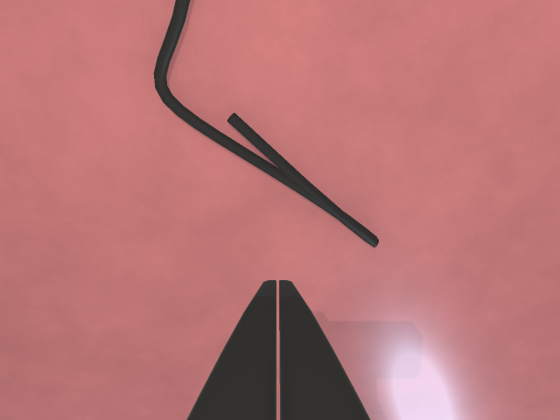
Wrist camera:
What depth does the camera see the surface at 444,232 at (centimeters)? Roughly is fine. Depth: 29 cm.
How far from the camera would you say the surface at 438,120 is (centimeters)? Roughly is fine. The depth is 25 cm.
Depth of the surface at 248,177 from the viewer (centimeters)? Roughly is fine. Around 27 cm.
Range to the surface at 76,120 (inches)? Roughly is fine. Estimated at 10 in.
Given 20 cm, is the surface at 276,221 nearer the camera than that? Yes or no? No
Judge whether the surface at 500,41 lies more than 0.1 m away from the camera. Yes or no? Yes
